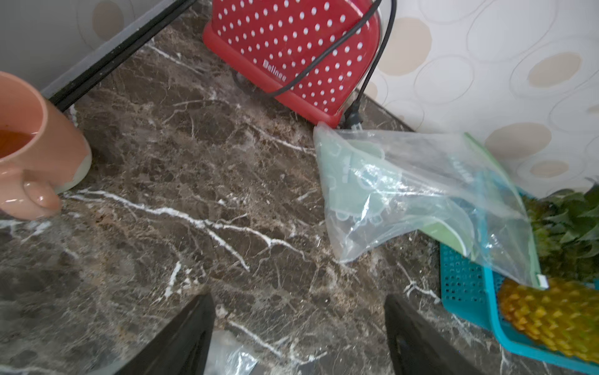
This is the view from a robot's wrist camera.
1. Fingertips to the teal basket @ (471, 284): how far? Give it in centimetres. Digits only.
37.6
2. The peach mug — depth? Give it in centimetres. Digits only.
18.9
3. how much to nudge the hand left or right for the peach mug
Give it in centimetres.
left by 22.4
